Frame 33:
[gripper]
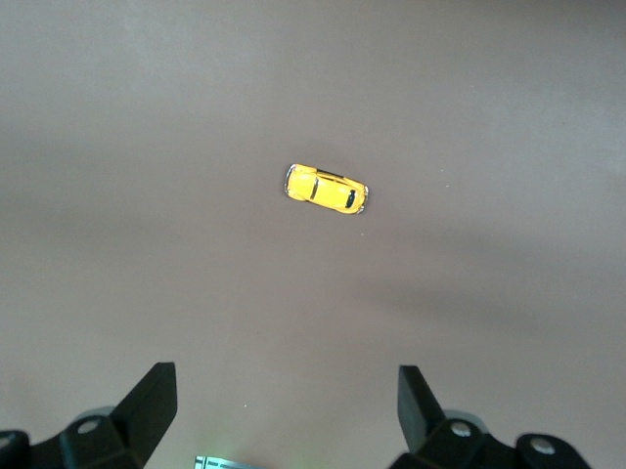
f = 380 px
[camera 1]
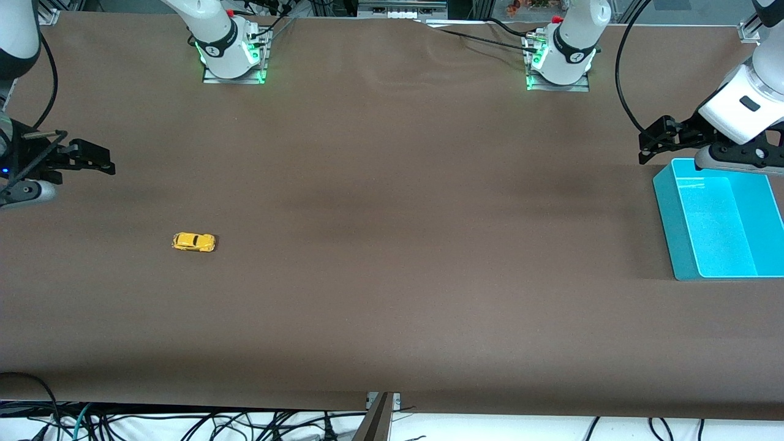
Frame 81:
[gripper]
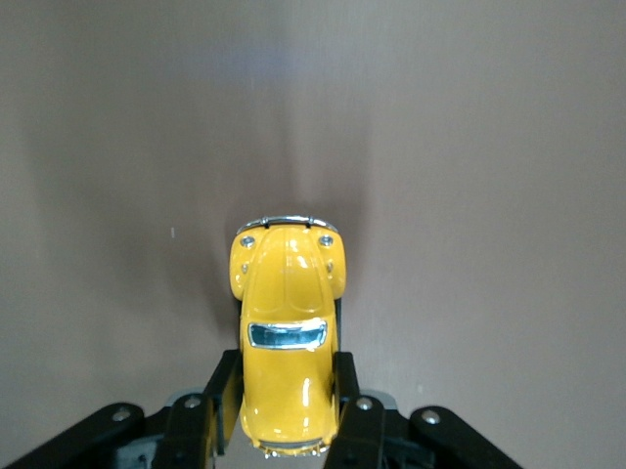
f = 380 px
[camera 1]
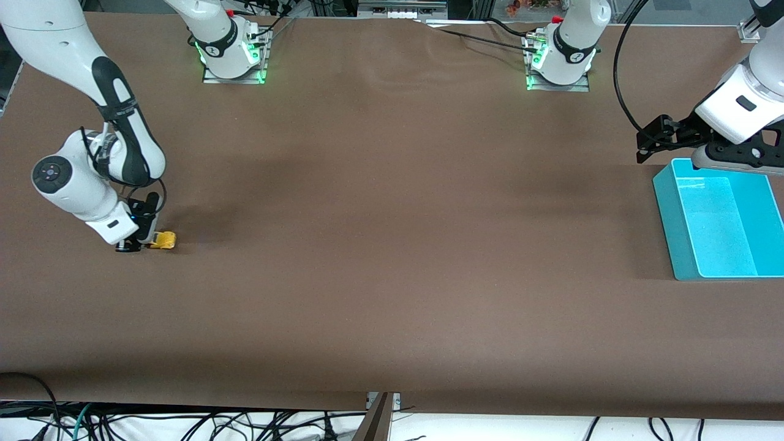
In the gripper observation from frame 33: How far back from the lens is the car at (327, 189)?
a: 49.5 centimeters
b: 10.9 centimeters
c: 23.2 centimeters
a: 49.5 centimeters
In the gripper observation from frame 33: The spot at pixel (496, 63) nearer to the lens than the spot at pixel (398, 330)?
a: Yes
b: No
a: Yes
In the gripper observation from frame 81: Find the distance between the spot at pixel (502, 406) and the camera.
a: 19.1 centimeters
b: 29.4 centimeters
a: 19.1 centimeters
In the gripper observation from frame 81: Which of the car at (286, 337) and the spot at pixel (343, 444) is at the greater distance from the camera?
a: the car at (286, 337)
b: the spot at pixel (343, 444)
a: the car at (286, 337)
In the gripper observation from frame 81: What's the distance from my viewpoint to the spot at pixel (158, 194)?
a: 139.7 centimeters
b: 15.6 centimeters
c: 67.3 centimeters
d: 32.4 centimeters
b: 15.6 centimeters
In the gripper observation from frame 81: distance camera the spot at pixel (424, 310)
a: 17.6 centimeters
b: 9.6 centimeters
a: 17.6 centimeters
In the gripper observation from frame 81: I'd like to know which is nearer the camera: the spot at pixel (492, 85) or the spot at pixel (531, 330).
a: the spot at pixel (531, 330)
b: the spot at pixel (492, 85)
b: the spot at pixel (492, 85)
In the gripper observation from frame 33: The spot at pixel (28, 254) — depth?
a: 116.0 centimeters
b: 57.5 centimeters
b: 57.5 centimeters
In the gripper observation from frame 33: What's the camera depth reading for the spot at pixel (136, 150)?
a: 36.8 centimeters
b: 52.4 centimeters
b: 52.4 centimeters
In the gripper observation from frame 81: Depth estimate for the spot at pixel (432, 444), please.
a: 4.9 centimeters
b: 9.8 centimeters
b: 9.8 centimeters
